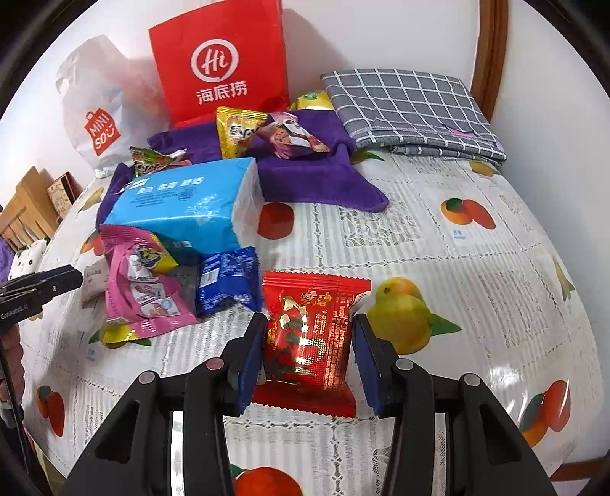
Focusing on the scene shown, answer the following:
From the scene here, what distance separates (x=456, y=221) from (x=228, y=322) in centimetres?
24.7

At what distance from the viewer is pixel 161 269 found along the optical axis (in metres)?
0.15

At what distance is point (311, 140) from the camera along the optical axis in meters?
0.27

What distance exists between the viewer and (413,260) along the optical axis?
0.19 m

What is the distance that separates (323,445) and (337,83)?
0.50 metres

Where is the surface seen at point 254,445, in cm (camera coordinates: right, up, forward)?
(-3.5, -11.6, 11.1)

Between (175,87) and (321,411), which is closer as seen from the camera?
(321,411)

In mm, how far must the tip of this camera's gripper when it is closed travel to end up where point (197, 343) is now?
93

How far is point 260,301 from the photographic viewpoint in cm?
16.5

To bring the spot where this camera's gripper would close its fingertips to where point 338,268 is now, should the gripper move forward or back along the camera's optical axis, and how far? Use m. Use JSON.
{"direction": "forward", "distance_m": 0.063}

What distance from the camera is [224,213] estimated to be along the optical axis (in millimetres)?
158

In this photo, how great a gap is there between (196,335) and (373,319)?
133 mm

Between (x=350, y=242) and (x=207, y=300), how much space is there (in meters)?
0.13

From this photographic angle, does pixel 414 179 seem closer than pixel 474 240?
No

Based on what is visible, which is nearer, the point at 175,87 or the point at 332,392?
the point at 332,392

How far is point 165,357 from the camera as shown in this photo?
144 mm

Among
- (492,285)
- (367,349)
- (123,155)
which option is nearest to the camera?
(367,349)

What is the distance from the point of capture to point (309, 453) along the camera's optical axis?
10.8 centimetres

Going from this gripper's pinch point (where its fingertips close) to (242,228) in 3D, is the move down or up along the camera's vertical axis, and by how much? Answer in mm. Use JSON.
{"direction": "up", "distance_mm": 61}

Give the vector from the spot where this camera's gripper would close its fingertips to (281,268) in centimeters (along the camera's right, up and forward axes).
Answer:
(-2.4, 3.0, 6.5)

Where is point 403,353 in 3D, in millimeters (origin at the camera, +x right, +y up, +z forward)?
(65, -65, 144)

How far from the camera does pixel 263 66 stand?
0.28 meters

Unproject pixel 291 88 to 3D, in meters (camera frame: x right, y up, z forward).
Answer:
(-0.040, 0.365, 0.403)

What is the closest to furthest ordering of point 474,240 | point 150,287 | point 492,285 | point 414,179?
1. point 150,287
2. point 492,285
3. point 474,240
4. point 414,179

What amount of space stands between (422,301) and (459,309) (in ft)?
0.12

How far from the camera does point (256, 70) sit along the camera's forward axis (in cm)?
28.6

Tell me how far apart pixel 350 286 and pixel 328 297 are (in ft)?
0.04
